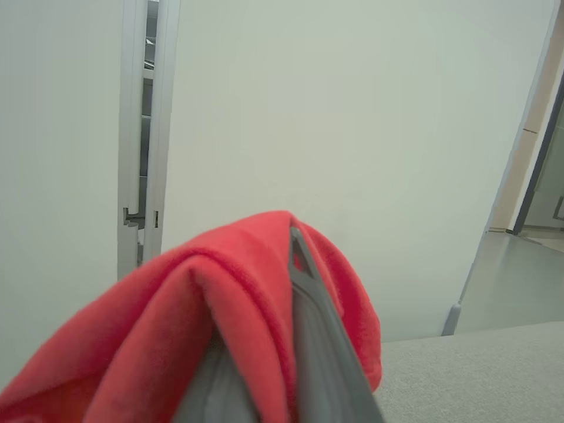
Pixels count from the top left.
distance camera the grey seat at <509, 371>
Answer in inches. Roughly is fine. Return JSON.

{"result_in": 19}

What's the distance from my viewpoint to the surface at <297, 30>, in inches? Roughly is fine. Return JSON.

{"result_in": 22}

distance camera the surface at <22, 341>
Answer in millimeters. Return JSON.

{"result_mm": 528}

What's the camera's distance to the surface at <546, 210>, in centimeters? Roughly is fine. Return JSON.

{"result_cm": 347}

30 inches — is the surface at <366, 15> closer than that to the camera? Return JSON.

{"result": true}

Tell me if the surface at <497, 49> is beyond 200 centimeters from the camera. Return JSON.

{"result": false}

